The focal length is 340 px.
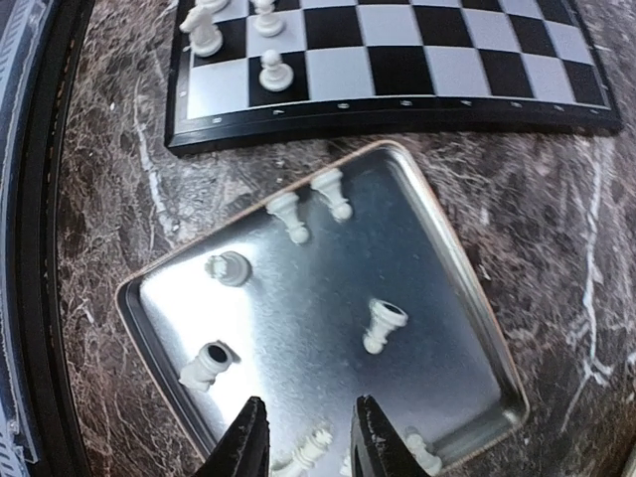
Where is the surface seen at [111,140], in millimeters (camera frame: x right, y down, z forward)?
(-122, -61, 182)

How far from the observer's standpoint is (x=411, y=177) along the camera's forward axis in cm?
16.1

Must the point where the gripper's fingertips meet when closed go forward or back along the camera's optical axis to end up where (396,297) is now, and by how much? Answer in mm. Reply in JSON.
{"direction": "forward", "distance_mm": 69}

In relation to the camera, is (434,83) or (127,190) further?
(127,190)

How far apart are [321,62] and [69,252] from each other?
187 mm

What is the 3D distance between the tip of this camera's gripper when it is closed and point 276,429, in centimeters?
8.4

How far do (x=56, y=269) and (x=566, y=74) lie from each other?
345 millimetres

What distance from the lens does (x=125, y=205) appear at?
0.177 metres

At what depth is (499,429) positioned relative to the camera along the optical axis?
14.2cm

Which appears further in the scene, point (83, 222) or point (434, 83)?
point (83, 222)

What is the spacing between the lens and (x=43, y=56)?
0.196 m

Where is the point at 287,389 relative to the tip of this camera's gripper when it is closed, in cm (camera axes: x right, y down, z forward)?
(-1.1, 2.4, 6.8)

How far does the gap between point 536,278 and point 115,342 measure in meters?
0.242

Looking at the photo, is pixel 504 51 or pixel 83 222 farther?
pixel 83 222

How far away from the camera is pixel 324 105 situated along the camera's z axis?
158 mm

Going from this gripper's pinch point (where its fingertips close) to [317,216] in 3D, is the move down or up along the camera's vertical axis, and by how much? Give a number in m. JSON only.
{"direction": "up", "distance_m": 0.063}

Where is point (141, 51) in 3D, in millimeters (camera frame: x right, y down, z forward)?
(-113, -127, 187)

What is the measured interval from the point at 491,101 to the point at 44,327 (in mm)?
305

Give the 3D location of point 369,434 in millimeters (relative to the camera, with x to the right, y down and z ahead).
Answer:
(15, 48, 73)

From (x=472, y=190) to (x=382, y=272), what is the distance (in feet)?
0.218

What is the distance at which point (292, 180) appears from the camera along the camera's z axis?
17.2 cm

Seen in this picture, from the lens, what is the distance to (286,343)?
0.537ft

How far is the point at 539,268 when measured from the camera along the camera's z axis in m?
0.160

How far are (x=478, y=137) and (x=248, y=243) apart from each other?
13.8 centimetres

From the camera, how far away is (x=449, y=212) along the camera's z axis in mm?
166
